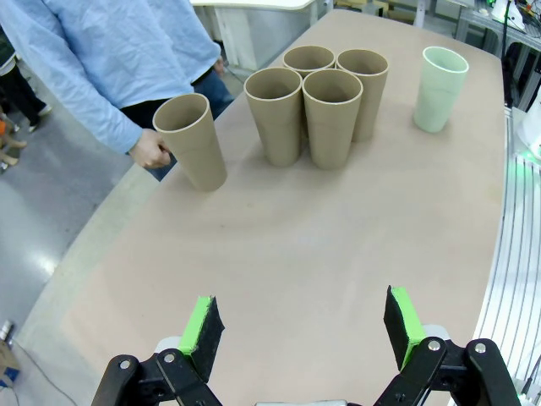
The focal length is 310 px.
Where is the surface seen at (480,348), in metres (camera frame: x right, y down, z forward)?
(0.069, 0.047, 0.077)

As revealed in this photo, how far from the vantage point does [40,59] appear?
1.359 feet

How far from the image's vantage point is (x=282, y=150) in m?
0.509

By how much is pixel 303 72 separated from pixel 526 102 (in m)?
2.010

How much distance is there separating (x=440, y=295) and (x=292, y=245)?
24.0 centimetres

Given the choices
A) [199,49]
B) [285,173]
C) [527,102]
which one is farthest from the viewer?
[527,102]

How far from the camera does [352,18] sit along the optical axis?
86.0cm

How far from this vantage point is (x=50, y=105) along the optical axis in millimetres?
2573

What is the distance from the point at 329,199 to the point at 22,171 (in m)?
2.853

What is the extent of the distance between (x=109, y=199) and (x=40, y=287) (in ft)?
2.448

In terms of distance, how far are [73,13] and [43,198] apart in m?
1.993

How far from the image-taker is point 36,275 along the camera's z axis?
5.008 ft

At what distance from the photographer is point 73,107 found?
19.96 inches

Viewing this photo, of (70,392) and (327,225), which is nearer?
(327,225)

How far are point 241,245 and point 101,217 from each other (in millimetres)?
1590

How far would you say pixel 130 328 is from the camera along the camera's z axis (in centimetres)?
41.9

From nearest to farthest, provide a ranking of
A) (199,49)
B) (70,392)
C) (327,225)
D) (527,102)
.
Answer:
(327,225) < (199,49) < (70,392) < (527,102)

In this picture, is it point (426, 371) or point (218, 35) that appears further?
point (218, 35)

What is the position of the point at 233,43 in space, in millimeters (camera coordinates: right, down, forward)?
(-319, -1389, 2324)

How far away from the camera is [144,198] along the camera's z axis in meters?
1.740

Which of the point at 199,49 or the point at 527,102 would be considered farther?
the point at 527,102

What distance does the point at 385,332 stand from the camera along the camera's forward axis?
37.7 cm

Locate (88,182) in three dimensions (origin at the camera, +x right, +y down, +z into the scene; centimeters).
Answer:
(-128.5, -18.1, 188.2)
